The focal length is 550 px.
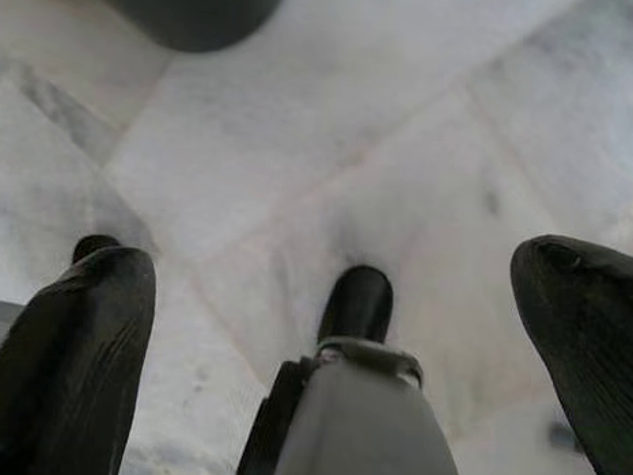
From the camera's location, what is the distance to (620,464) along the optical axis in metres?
0.08

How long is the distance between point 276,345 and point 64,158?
356 mm

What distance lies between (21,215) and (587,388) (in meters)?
0.73

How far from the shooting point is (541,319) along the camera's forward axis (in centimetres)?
9.6

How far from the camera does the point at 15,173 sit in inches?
26.73

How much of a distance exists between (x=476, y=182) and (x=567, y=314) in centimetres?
57.8

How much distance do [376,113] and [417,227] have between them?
14.0 centimetres

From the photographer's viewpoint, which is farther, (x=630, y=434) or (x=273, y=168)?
(x=273, y=168)

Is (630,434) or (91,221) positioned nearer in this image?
(630,434)

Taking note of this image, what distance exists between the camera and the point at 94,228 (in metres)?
0.67

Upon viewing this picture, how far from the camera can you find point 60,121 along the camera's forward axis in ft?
2.20

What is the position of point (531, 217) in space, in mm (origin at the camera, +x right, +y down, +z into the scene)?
(241, -23, 642)

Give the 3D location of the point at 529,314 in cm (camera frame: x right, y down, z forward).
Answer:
(3.8, 1.4, 10.2)

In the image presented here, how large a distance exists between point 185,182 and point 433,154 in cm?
29.6

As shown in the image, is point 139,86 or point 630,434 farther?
point 139,86

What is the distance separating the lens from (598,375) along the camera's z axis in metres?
0.08

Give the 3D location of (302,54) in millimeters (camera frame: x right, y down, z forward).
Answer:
(-18, -217, 646)

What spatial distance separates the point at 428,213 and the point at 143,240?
0.34 metres

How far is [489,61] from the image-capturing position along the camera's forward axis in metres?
0.64

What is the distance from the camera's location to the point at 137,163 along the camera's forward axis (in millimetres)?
665

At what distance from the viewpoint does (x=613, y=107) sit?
24.96 inches
